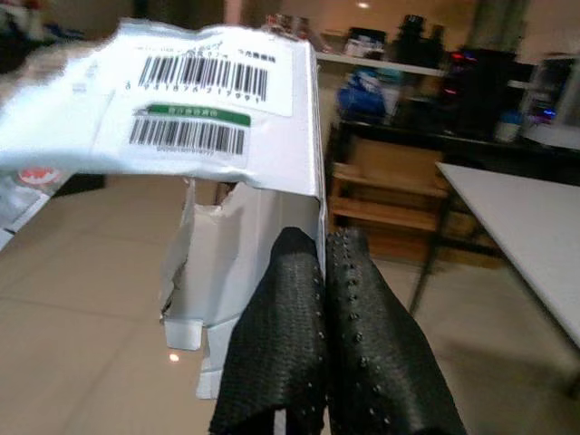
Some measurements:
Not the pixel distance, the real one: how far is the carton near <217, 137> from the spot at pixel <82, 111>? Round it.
About 3 cm, straight-line.
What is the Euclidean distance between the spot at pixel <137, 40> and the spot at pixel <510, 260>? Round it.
About 60 cm apart.
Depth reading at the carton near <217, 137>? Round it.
Roughly 9 cm from the viewpoint.
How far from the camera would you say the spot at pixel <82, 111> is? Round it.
9 cm from the camera.
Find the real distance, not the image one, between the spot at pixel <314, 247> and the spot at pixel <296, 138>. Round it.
I get 3 cm.
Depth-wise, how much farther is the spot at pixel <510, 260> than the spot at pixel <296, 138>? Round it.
Estimated 46 cm.
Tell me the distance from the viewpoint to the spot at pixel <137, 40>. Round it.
I'd estimate 10 cm.
